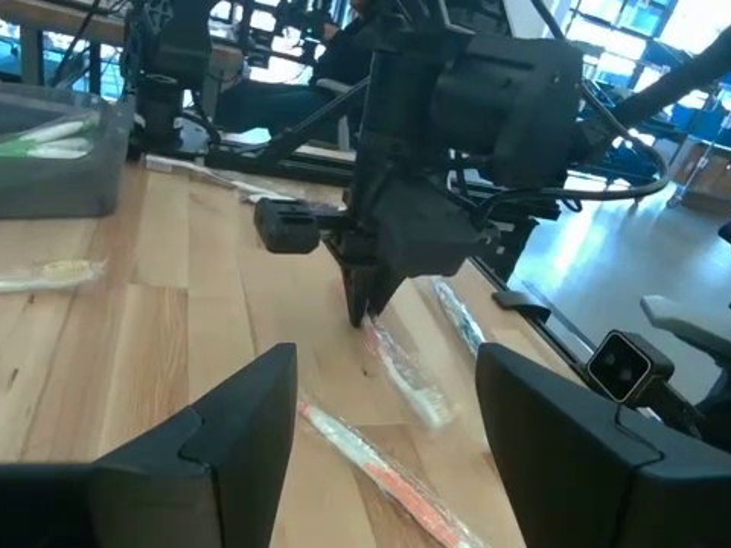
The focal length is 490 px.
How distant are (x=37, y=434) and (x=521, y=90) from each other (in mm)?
304

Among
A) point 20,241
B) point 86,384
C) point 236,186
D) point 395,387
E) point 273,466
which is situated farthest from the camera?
point 236,186

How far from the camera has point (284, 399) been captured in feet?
0.28

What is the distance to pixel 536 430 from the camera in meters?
0.08

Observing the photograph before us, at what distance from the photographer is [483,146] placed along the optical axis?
0.899 feet

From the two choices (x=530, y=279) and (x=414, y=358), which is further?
(x=530, y=279)

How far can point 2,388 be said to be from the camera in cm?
25.6

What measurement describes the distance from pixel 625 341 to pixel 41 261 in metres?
0.45

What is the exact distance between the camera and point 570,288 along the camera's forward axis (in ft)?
9.54

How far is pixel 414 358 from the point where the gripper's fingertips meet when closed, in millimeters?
280

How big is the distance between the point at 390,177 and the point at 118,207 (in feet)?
0.98

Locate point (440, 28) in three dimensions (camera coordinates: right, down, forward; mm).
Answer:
(42, -138, 278)

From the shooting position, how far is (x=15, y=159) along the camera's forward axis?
391 mm

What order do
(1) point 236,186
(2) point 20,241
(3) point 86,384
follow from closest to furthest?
(3) point 86,384, (2) point 20,241, (1) point 236,186

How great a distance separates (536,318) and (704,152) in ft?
18.64

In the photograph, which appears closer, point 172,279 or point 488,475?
point 488,475

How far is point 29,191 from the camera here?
1.324 feet

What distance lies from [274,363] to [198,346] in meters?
0.26

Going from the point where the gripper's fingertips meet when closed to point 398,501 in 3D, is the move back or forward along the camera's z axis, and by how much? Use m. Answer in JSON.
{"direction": "forward", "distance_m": 0.154}

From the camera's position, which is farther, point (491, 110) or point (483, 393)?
point (491, 110)

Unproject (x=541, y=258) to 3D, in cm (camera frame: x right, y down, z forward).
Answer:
(114.1, -10.3, 323.9)

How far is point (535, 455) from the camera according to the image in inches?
3.20

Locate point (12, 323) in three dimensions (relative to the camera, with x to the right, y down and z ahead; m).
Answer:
(-0.222, 0.031, 0.300)

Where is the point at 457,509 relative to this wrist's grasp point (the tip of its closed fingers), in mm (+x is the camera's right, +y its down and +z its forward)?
(44, 109, 160)

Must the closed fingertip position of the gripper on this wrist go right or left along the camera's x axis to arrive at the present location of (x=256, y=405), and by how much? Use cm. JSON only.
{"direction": "left", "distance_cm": 2.3}

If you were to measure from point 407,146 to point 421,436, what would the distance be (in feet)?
0.60

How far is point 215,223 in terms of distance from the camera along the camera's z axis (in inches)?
19.69
